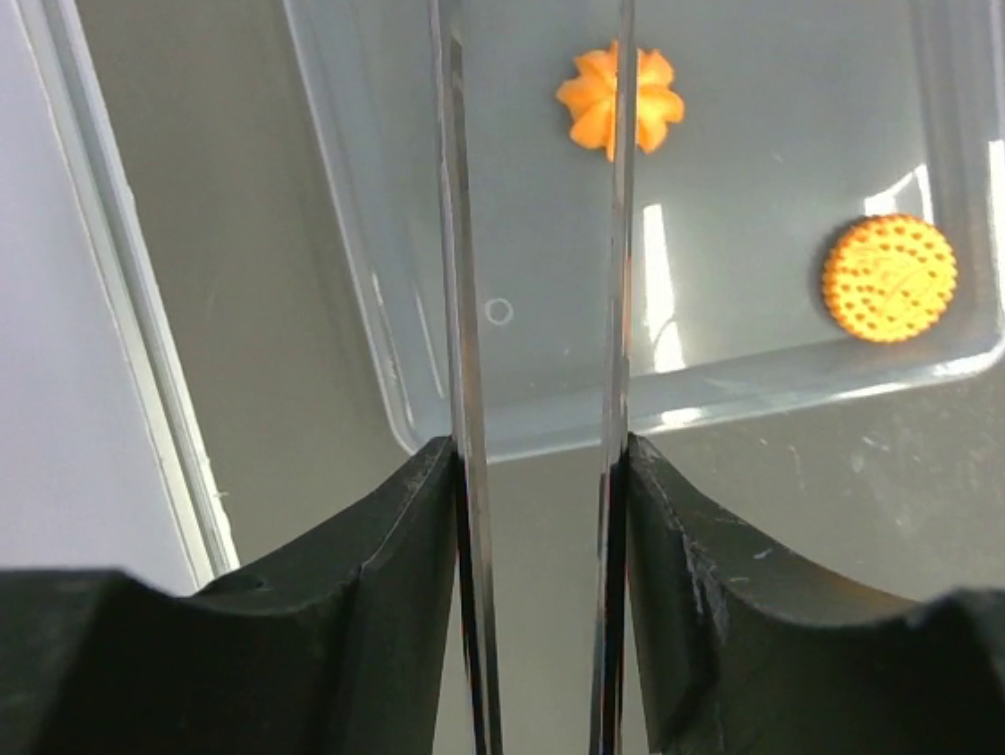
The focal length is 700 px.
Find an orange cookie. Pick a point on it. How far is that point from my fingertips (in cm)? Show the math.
Where the fingertips would meet: pixel (539, 454), depth ≈ 14.9 cm
Orange cookie: pixel (889, 272), depth ≈ 26.0 cm
Forward = object depth − fingertip depth = 26.0 − 14.9 = 11.1 cm
Right of the fingertips ≈ 13.2 cm
Down from the fingertips ≈ -5.3 cm
Distance = √(forward² + right² + down²) = √(11.1² + 13.2² + (-5.3)²) = 18.0 cm
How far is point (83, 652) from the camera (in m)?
0.034
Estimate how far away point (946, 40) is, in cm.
25.3
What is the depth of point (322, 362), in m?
0.295
